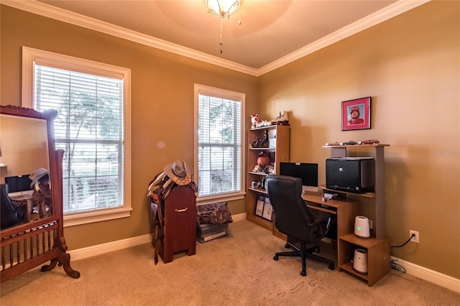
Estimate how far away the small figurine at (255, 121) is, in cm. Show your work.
Edge pixels: (254, 114), (256, 127)
True size ≈ 23.3 cm
Apparent size = √((256 − 254)² + (127 − 114)²) = 13 px
Focal length ≈ 210 px
Distance = focal length × true size ÷ apparent size = 210 × 23.3 ÷ 13 = 376.4 cm
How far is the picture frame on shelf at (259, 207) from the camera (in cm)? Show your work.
Edge pixels: (261, 194), (258, 216)
True size ≈ 39.0 cm
Apparent size = √((261 − 258)² + (216 − 194)²) = 22 px
Distance = focal length × true size ÷ apparent size = 210 × 39.0 ÷ 22 = 372.3 cm
